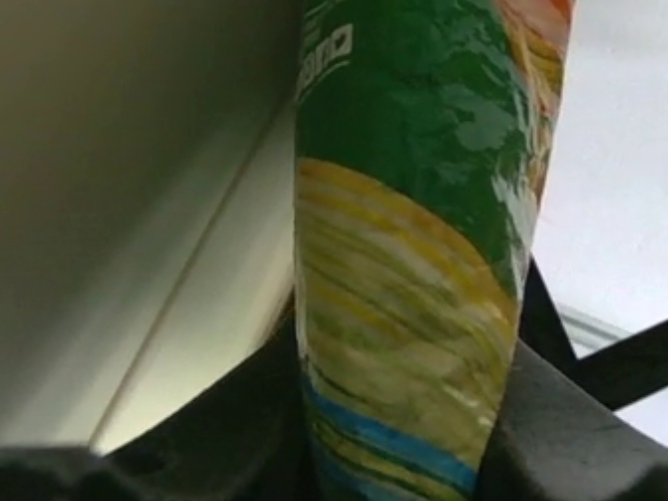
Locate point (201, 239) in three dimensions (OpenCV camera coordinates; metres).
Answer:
(-0.022, -0.002, 0.148)

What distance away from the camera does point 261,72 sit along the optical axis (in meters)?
0.143

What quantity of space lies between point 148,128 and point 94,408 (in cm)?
4.7

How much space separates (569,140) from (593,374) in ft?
1.164

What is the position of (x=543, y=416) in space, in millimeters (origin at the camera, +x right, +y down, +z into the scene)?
(21, 16, 85)

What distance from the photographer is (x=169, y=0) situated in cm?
10.6

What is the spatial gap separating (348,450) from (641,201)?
678 millimetres

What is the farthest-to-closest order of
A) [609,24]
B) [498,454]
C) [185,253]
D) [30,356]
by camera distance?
[609,24] > [185,253] > [30,356] > [498,454]

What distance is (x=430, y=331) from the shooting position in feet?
0.286

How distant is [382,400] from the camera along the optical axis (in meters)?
0.086

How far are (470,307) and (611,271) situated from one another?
80.8 centimetres

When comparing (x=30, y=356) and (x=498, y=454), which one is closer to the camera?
(x=498, y=454)

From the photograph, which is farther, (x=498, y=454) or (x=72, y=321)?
(x=72, y=321)

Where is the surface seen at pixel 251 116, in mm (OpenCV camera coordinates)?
(-14, -23, 147)

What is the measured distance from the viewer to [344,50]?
0.297 ft

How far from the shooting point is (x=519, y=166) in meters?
0.090

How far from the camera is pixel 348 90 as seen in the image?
8.9 centimetres

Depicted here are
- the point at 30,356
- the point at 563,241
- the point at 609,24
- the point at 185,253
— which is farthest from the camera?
the point at 563,241

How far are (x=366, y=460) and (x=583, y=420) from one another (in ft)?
0.071

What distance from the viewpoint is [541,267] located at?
0.908 meters

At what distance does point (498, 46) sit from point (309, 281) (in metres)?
0.032

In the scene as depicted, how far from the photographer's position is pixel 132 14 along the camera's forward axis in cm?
10.0

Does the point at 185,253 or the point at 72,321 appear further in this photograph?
the point at 185,253
